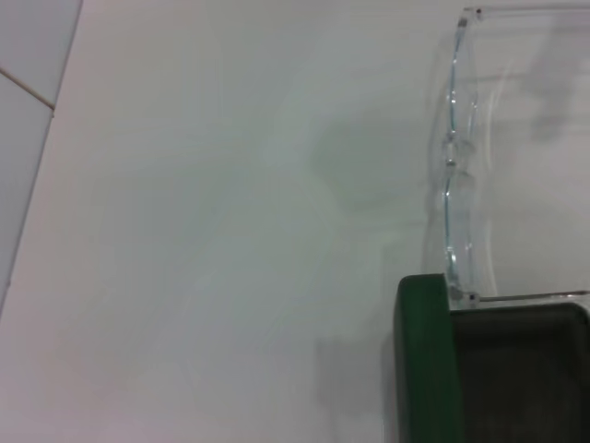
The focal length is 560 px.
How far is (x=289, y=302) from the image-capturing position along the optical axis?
0.988 ft

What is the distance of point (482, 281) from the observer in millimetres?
266

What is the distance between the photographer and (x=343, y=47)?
348mm

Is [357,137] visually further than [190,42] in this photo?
No

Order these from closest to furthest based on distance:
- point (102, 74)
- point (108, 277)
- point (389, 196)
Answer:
point (389, 196)
point (108, 277)
point (102, 74)

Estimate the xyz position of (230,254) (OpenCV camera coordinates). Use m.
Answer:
(-0.034, 0.018, 0.327)

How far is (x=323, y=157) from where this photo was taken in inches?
12.81

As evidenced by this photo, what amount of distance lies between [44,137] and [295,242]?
0.752 feet

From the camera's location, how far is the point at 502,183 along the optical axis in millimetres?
279

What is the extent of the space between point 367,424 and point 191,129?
21.6 cm

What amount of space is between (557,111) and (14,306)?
349mm

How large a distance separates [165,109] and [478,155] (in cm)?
21.3

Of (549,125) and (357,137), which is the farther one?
(357,137)

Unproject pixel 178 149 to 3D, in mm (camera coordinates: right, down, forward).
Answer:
(-73, -49, 372)

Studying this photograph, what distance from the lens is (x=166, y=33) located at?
417mm

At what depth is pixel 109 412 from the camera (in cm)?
32.1

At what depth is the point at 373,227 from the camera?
0.30m

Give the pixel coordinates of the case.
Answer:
(426, 361)
